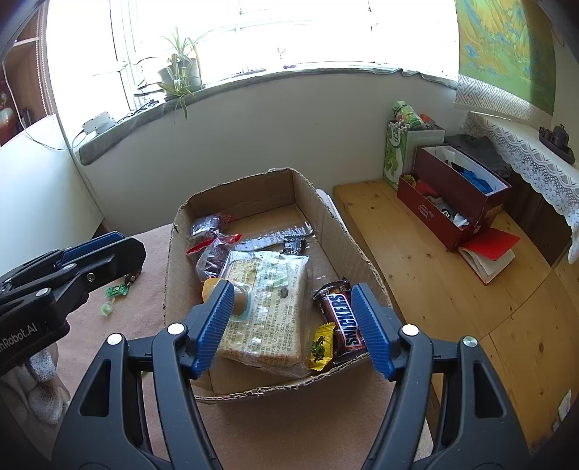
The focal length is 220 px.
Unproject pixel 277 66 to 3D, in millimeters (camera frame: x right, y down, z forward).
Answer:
(-76, -920, 1020)

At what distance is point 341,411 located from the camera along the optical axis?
131mm

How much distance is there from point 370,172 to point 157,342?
2.823 feet

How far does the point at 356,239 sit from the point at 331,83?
1.605ft

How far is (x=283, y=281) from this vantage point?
0.195m

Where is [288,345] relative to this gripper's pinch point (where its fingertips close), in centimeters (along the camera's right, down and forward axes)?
(-0.3, 5.1, 2.3)

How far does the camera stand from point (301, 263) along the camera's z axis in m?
0.210

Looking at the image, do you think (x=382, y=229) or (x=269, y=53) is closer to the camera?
(x=382, y=229)

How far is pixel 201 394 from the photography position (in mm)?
131

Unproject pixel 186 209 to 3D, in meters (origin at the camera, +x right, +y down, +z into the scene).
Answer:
(-0.145, -0.027, 0.283)

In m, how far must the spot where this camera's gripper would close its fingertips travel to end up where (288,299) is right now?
0.058

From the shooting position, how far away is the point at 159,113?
0.522m

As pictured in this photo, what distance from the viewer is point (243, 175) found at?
2.360 feet

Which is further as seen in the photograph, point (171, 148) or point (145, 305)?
point (171, 148)

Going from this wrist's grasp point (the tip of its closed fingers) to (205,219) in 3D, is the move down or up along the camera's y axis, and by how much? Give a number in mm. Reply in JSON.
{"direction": "up", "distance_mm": 48}

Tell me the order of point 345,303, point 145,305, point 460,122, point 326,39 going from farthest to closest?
point 326,39
point 460,122
point 145,305
point 345,303

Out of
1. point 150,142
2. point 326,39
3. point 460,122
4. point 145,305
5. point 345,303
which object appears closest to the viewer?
point 345,303

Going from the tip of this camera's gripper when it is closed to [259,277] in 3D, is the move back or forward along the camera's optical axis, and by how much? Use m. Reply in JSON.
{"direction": "forward", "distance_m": 0.067}

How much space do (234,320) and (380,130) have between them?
76.7 cm

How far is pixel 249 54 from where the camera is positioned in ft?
3.269

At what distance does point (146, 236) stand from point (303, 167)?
55.2cm

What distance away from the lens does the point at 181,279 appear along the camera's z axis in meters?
0.209

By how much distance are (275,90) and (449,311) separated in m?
0.743

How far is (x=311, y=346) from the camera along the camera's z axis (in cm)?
16.8

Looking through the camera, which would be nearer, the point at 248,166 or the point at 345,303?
the point at 345,303

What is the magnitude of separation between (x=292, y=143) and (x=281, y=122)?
0.081 meters

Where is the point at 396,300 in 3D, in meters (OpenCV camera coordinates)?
(0.244, 0.166, 0.455)
